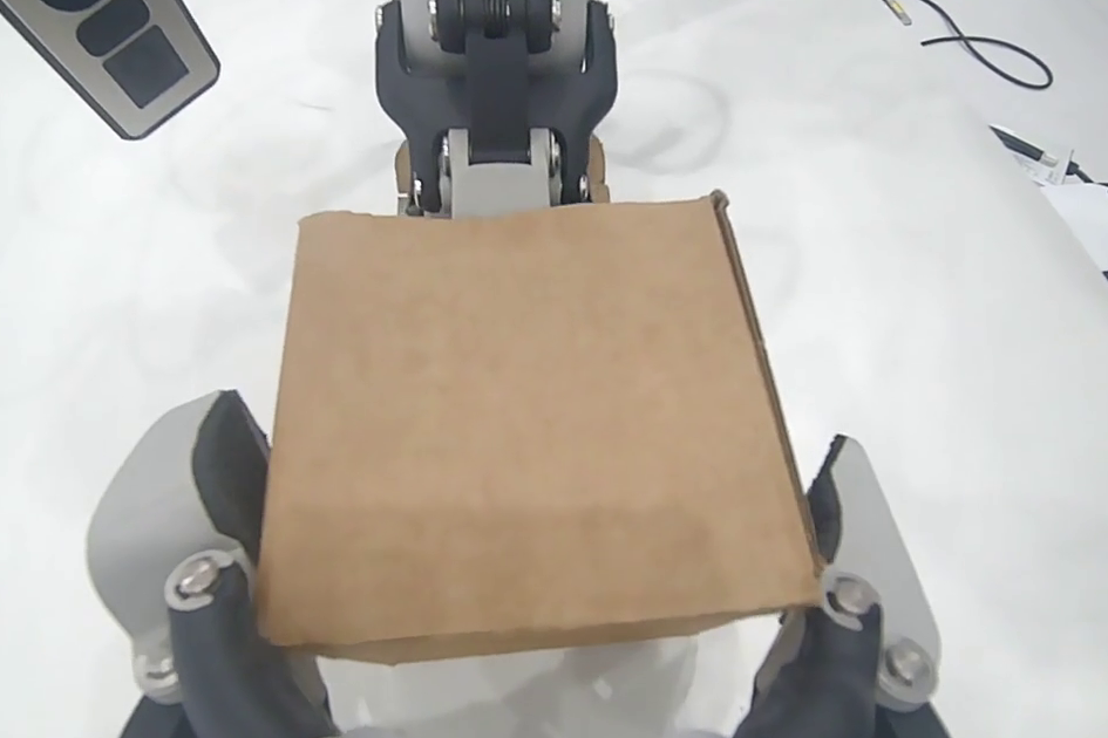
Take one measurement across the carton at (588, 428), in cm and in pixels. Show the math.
Actual size ≈ 8.1 cm
Opposite edges: (272, 441), (782, 421)
Size in pixels = sqrt((782 - 272)^2 + (441 - 421)^2) = 510 px
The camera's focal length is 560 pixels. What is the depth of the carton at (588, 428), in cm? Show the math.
Depth = focal length * actual size / size in pixels = 560 * 8.1 / 510 = 8.9 cm
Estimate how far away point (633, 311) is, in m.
0.098
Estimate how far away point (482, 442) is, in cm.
8.6
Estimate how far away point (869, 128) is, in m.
0.243
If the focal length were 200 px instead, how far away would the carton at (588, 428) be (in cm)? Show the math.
Depth = focal length * actual size / size in pixels = 200 * 8.1 / 510 = 3.2 cm
